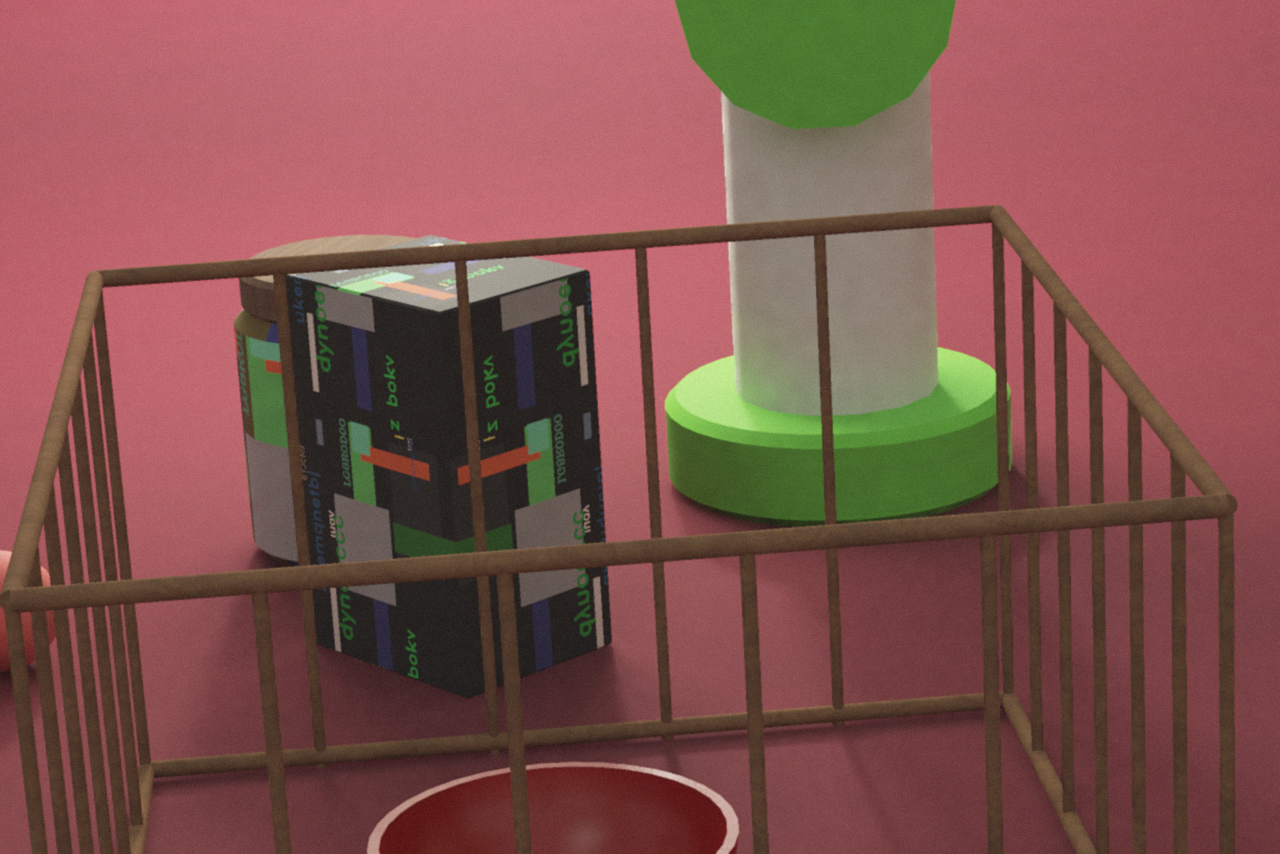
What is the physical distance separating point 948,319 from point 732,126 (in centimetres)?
27.8

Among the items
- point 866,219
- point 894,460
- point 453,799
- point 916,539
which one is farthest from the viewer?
point 894,460

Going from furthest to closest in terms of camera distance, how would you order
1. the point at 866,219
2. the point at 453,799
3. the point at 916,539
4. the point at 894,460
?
the point at 894,460 > the point at 866,219 > the point at 453,799 > the point at 916,539

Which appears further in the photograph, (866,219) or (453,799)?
(866,219)

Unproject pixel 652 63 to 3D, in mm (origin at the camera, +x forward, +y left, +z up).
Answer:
(2071, -7, 217)

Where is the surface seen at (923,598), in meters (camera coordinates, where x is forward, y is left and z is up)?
(1.170, -0.096, -0.058)

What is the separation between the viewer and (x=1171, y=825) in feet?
3.225

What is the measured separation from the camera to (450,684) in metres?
1.108

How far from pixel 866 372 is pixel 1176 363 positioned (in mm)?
215

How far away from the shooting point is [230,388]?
1.457 metres

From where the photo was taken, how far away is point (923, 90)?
4.086ft

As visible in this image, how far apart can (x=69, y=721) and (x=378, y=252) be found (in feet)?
0.697

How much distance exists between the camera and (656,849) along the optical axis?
95.1 centimetres

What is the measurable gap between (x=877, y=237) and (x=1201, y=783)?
0.298m

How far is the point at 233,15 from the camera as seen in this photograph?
2.302 meters

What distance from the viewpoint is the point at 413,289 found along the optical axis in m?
1.094

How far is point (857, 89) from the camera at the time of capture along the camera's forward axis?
1.204 m

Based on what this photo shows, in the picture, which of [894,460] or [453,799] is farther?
[894,460]

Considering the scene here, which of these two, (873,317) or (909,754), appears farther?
(873,317)

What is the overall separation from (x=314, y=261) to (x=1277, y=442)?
1.492ft

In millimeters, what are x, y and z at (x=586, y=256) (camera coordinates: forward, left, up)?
(1637, 25, 80)

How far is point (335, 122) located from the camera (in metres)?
1.958

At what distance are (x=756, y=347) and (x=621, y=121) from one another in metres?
0.673
